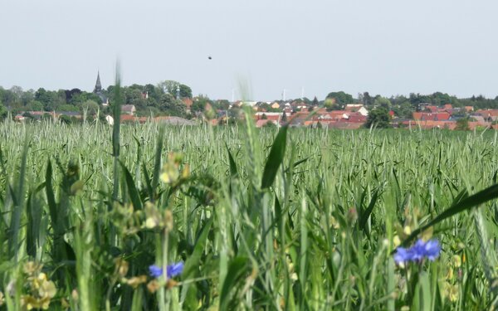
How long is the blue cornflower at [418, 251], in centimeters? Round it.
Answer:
In the real world, the longest dimension of the blue cornflower at [418, 251] is about 4 centimeters.
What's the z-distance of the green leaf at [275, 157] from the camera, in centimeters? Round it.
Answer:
From the lens, the green leaf at [275, 157] is about 102 centimeters away.
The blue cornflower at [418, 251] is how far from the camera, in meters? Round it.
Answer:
The estimated depth of the blue cornflower at [418, 251] from the camera is 0.95 meters.
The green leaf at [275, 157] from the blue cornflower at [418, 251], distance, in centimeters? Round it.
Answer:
A string stretched from the green leaf at [275, 157] to the blue cornflower at [418, 251] would measure 16 centimeters.
